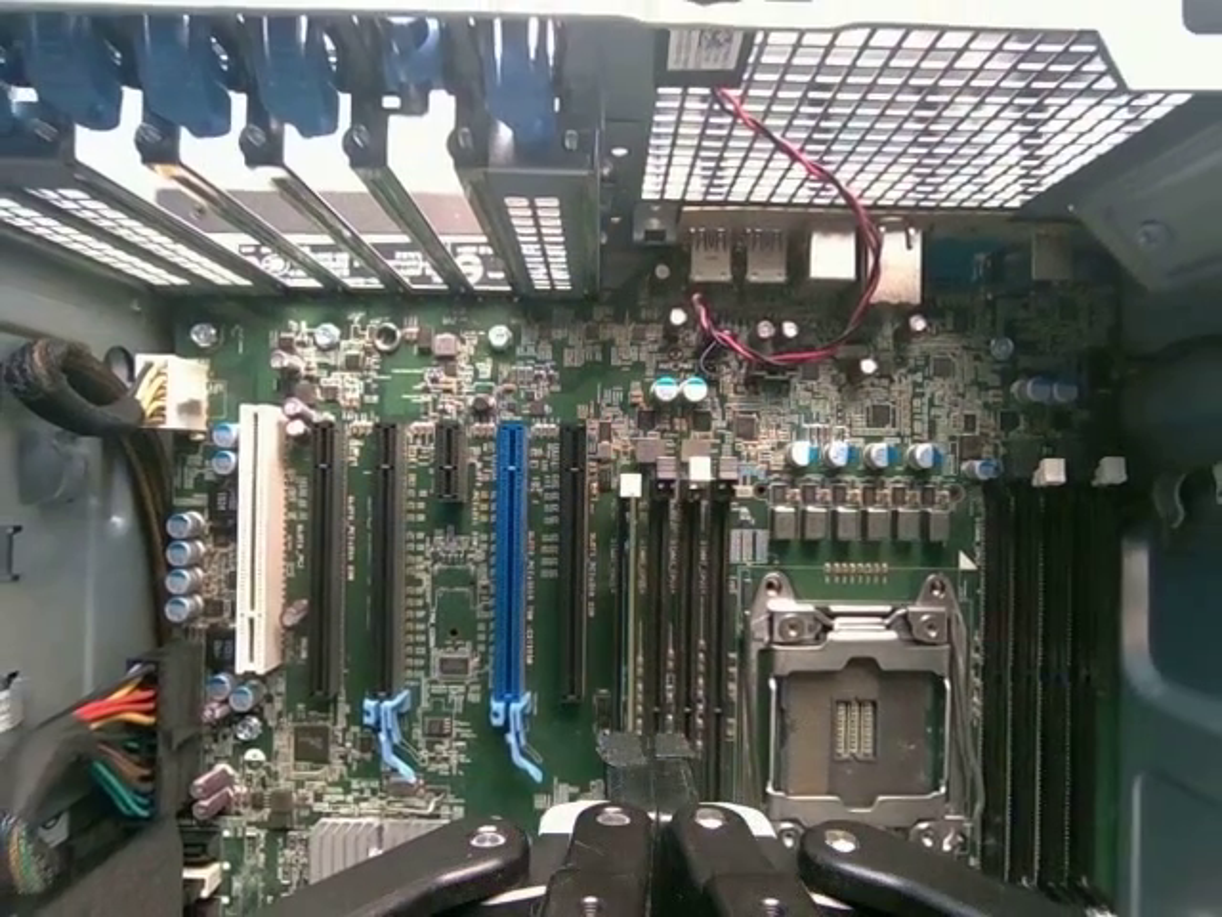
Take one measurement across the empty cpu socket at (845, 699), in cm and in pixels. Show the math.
Real size ≈ 6.0 cm
Edge pixels: (773, 697), (948, 702)
Size in the image = sqrt((948 - 773)^2 + (702 - 697)^2) = 175 px
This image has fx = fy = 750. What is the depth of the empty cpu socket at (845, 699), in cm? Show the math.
Depth = focal length * real size / size in the image = 750 * 6.0 / 175 = 25.7 cm
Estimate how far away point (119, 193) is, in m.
0.164
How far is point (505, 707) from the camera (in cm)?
24.4
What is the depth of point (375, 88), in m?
0.145
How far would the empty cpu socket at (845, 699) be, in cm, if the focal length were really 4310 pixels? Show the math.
Depth = focal length * real size / size in the image = 4310 * 6.0 / 175 = 147.8 cm
